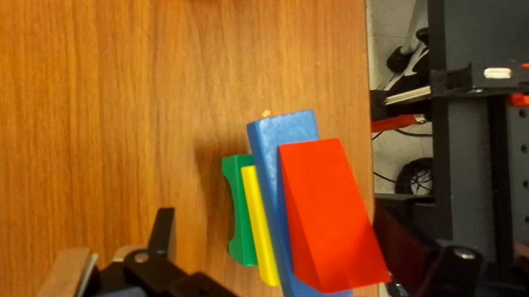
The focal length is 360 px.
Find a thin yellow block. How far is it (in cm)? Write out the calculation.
Pixel: (261, 223)
Edges: (246, 166), (271, 286)
Span in pixels = sqrt((271 - 246)^2 + (286 - 166)^2) = 123 px
True span: about 6.3 cm
Depth = focal length * true span / span in pixels = 360 * 6.3 / 123 = 18.4 cm
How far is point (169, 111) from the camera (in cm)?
21.7
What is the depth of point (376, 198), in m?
0.44
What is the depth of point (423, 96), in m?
0.27
